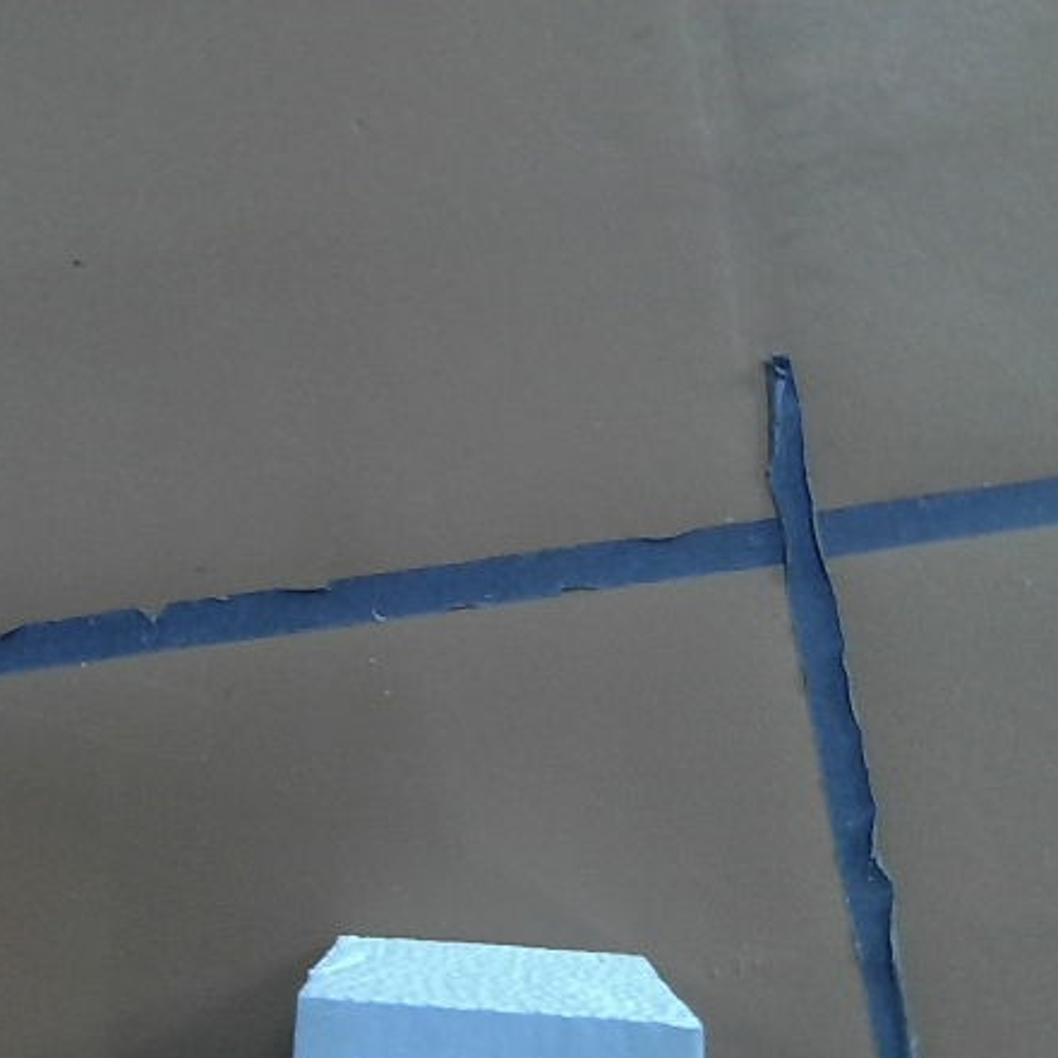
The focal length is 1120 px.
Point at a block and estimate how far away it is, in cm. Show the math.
Pixel: (433, 1044)
Opposite edges: (296, 1043), (704, 1043)
Apparent span = 704 - 296 = 408 px
Physical span ≈ 5.8 cm
Depth = focal length * physical span / apparent span = 1120 * 5.8 / 408 = 15.9 cm
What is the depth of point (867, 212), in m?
0.239
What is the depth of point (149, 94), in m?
0.246
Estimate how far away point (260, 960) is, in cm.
22.0
